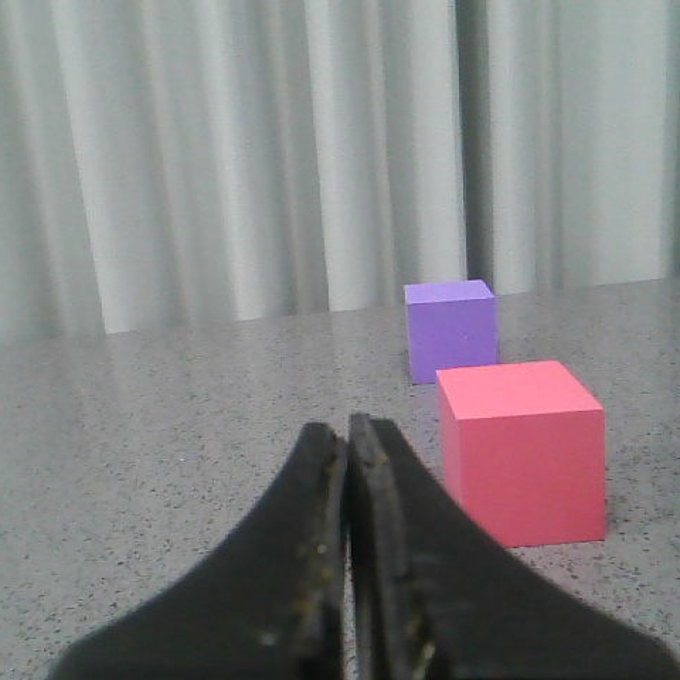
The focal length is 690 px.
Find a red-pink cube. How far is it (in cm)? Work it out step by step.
Location: (522, 424)
Opposite edges: (517, 364), (531, 544)
Apparent size = sqrt((531 - 517)^2 + (544 - 364)^2) = 181 px
Physical size: about 8.1 cm
Depth = focal length * physical size / apparent size = 690 * 8.1 / 181 = 30.9 cm
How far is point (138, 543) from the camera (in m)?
0.326
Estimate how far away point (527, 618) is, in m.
0.063
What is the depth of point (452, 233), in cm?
70.8
